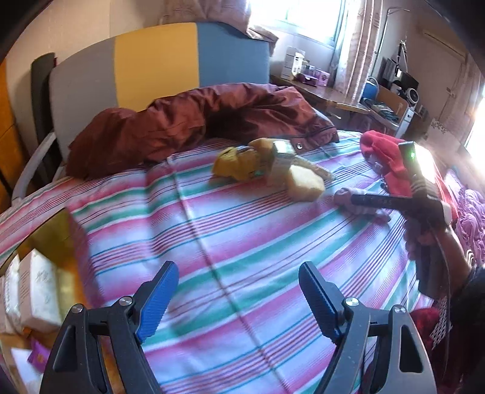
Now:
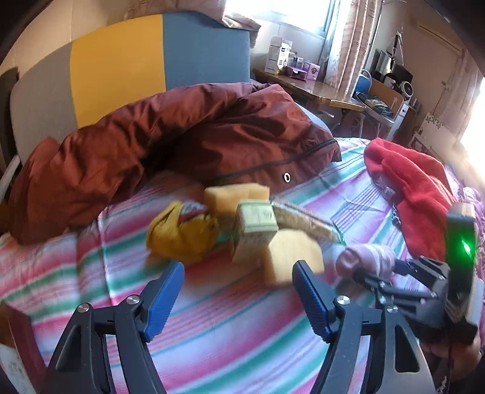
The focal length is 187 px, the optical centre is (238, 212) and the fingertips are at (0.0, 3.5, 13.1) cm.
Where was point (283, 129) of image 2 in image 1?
[296, 115]
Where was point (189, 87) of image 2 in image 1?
[235, 84]
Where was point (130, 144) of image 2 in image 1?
[200, 112]
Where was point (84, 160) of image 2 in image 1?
[172, 114]
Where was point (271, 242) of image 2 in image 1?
[292, 166]
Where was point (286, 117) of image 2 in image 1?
[299, 108]
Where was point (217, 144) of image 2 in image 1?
[255, 120]
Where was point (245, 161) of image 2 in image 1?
[273, 132]
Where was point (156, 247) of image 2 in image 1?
[220, 169]
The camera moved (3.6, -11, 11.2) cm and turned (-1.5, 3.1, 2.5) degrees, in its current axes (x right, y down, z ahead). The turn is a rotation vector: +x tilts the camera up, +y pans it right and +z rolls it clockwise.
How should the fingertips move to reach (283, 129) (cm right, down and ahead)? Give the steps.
Same point in image 1: (296, 115)
Lens distortion: too large to triangulate
Estimated depth: about 25.9 cm
Right of the camera: about 6.8 cm
Down from the camera: about -12.6 cm
Offset = (right, down, depth) - fingertips = (6.8, -12.6, 25.9) - (0.0, 3.5, 13.1) = (6.8, -16.1, 12.8) cm
Between the fingers? no
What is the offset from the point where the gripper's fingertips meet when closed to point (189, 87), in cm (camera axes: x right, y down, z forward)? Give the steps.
Same point in image 1: (235, 84)
Lens distortion: too large to triangulate
Estimated depth: about 22.3 cm
Right of the camera: about -7.2 cm
Down from the camera: about -18.2 cm
Offset = (right, down, depth) - fingertips = (-7.2, -18.2, 22.3) - (0.0, 3.5, 13.1) = (-7.2, -21.7, 9.2) cm
Between the fingers? no
